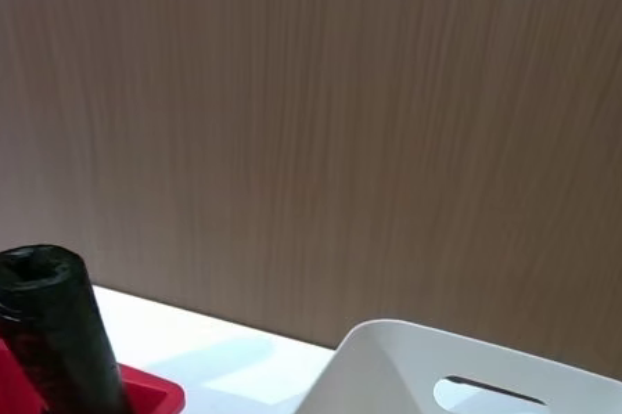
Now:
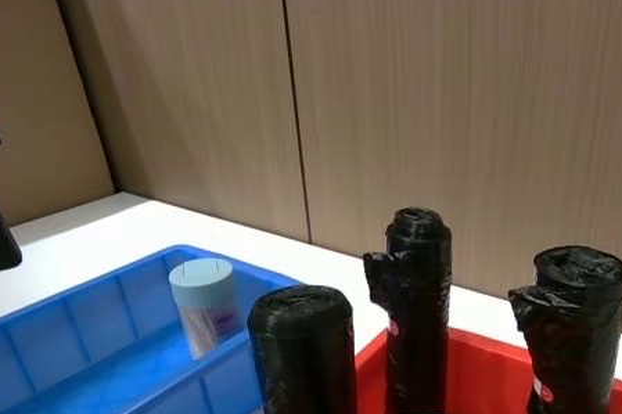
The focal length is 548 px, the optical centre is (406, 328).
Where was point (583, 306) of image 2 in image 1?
[24, 311]
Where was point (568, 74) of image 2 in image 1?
[149, 60]
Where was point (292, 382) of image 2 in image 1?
out of view
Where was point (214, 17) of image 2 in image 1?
out of view
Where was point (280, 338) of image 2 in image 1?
out of view
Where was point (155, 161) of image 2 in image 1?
out of view
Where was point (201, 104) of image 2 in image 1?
out of view
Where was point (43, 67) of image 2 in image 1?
out of view
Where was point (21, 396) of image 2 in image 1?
out of view
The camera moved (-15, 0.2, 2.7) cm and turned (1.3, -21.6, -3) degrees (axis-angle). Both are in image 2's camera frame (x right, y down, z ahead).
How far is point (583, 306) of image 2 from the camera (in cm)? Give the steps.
Match in image 1: (24, 311)
Lens distortion: small
Corrected for the turn = (24, 311) rotated by (-1.3, 21.6, 3) degrees = (278, 313)
Disparity in x = 278 - 583 = -305 px
Pixels from centre = 278 - 406 = -128 px
Depth = (focal length * move right - pixels from centre * move ahead) / disparity = (548 * (-15) - (-128) * 2.7) / (-305) = (-8220 - (-345.6)) / (-305) = -7874.4 / (-305) = 25.8 cm
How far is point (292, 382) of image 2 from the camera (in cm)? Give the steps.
Match in image 1: out of view, so can't triangulate
Depth by eye: about 23.4 cm
